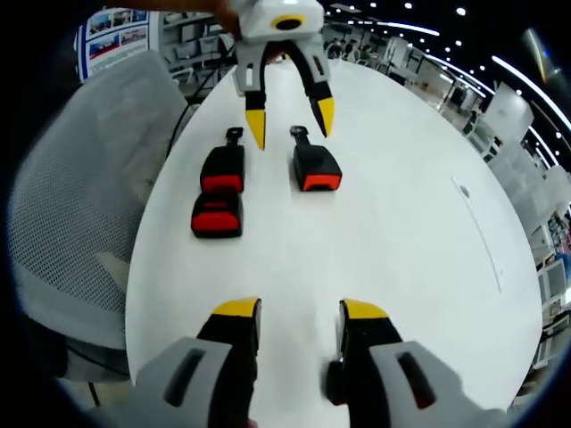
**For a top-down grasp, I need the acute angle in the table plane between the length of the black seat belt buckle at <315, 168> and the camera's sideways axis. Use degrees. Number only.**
81

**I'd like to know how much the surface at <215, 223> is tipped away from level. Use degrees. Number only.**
50

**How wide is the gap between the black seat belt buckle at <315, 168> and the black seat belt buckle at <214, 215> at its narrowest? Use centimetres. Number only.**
6.9

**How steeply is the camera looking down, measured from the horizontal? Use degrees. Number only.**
55

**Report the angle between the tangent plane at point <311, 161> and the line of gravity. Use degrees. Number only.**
85

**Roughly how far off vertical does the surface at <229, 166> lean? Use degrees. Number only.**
84

